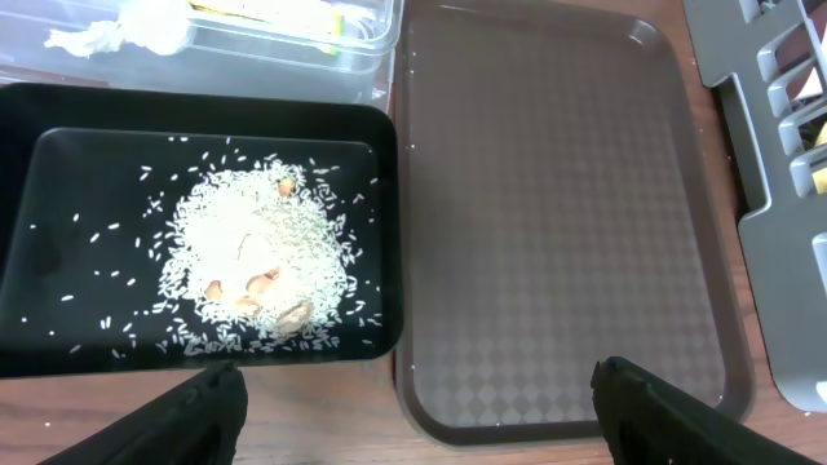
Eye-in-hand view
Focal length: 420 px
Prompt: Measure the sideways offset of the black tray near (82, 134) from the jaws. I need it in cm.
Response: Measured sideways from the fingers, the position of the black tray near (82, 134) is 24.9 centimeters to the left.

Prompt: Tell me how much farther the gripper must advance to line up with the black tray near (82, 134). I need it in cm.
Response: The axial distance from the jaws to the black tray near (82, 134) is 23.7 centimeters.

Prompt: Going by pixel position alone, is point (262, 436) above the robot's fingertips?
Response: No.

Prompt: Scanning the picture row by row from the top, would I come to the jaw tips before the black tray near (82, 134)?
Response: No.

